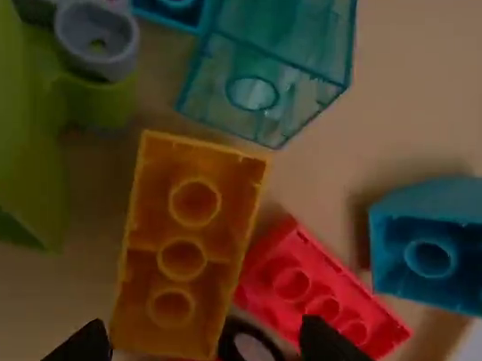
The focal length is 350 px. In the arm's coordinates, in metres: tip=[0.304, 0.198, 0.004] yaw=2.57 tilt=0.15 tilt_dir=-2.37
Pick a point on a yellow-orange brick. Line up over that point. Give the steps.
Yellow-orange brick: at (183, 252)
Going straight down, the gripper lands at: (205, 323)
Error right in the picture ≈ -0.005 m
Error up in the picture ≈ 0.021 m
Picture right, in the arm's axes = (cos(yaw), sin(yaw)) = (cos(2.57), sin(2.57)) = (-0.841, 0.541)
Picture up, in the arm's axes = (-sin(yaw), cos(yaw)) = (-0.541, -0.841)
Move = error right * picture right + error up * picture up = -0.005 * (-0.841, 0.541) + 0.021 * (-0.541, -0.841) = (-0.007, -0.020) m
New position = tip + move = (0.304, 0.198) + (-0.007, -0.020) = (0.297, 0.178) m
Length of the move = sqrt((-0.007)^2 + (-0.020)^2) = 0.021 m
Lined up already (within 0.02 m)? 0.021 >= 0.02, so no
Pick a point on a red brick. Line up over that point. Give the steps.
Red brick: at (313, 297)
Going straight down, the gripper lands at: (205, 323)
Error right in the picture ≈ 0.036 m
Error up in the picture ≈ -0.001 m
Picture right, in the arm's axes = (cos(yaw), sin(yaw)) = (cos(2.57), sin(2.57)) = (-0.841, 0.541)
Picture up, in the arm's axes = (-sin(yaw), cos(yaw)) = (-0.541, -0.841)
Move = error right * picture right + error up * picture up = 0.036 * (-0.841, 0.541) + (-0.001) * (-0.541, -0.841) = (-0.030, 0.020) m
New position = tip + move = (0.304, 0.198) + (-0.030, 0.020) = (0.274, 0.218) m
Length of the move = sqrt((-0.030)^2 + 0.020^2) = 0.036 m
Lined up already (within 0.02 m)? 0.036 >= 0.02, so no
